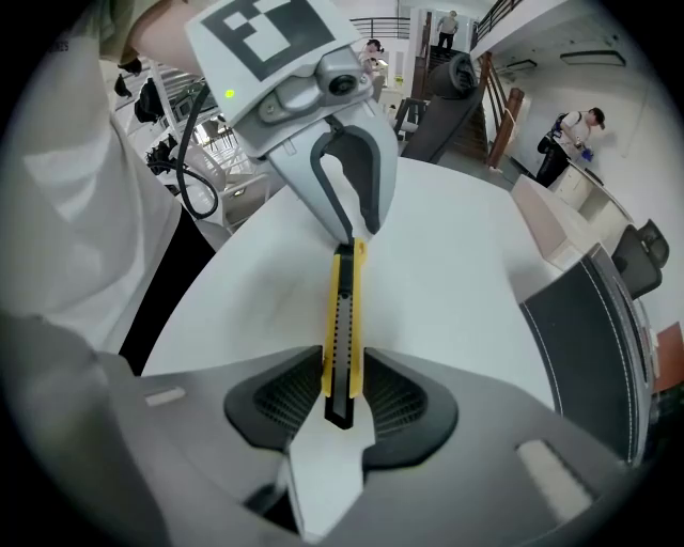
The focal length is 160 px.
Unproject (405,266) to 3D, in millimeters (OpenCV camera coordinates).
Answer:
(63, -2, 165)

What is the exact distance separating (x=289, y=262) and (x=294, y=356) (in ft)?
0.343

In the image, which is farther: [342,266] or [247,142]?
[342,266]

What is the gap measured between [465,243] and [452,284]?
77mm

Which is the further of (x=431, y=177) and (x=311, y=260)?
(x=431, y=177)

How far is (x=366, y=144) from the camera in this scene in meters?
0.109

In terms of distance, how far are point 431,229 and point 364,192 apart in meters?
0.113

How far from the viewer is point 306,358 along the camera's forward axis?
0.088 m

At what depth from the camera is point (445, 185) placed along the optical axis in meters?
0.266

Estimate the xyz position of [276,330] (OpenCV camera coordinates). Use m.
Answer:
(-0.061, 0.054, 0.128)

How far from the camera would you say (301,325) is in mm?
132

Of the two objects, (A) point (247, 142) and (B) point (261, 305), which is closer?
(A) point (247, 142)

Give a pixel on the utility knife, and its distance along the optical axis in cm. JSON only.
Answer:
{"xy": [342, 322], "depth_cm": 12.3}

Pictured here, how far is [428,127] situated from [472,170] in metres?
2.050

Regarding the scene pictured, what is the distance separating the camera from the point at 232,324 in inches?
5.09

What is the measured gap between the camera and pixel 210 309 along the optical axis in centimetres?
13.6

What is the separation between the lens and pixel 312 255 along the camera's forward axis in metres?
0.173

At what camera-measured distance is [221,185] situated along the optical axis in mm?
798
